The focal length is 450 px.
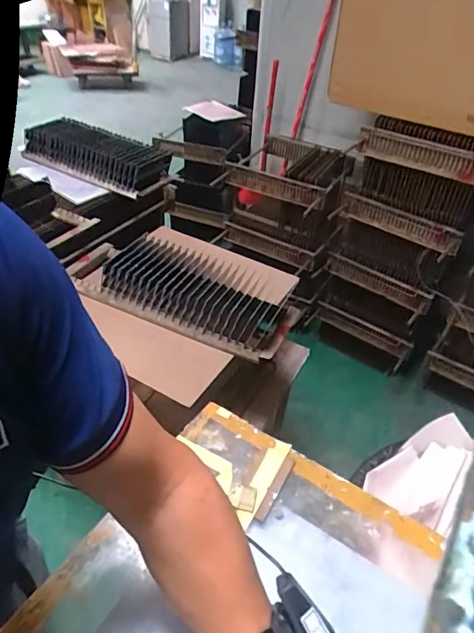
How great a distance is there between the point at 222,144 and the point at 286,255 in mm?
732

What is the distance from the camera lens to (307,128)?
6.378ft

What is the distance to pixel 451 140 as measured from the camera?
4.608 feet

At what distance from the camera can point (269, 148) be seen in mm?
2016

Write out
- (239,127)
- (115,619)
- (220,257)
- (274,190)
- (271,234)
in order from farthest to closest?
(239,127)
(271,234)
(274,190)
(220,257)
(115,619)

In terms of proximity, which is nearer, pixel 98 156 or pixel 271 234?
pixel 98 156

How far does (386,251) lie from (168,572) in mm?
1528

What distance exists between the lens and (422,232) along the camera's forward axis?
1.53 metres

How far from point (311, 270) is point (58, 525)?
127.3 cm

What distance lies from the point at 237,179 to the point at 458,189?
0.76 metres

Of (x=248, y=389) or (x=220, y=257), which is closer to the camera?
(x=220, y=257)

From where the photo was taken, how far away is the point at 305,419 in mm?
1764

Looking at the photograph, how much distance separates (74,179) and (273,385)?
0.85 meters

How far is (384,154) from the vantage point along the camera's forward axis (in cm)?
144.8

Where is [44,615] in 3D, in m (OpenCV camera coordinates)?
(-0.200, 0.310, 0.470)

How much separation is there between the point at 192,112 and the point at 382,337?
1.42 metres

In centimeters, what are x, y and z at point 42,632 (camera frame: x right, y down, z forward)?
(-19.7, 31.9, 45.8)

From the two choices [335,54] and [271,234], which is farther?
[271,234]

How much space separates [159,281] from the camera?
3.068ft

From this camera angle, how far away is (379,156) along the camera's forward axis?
146.3 cm

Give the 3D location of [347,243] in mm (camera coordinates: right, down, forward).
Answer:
(448, -293, 1831)

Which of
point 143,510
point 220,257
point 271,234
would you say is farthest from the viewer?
point 271,234

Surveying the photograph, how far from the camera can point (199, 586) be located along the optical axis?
378mm
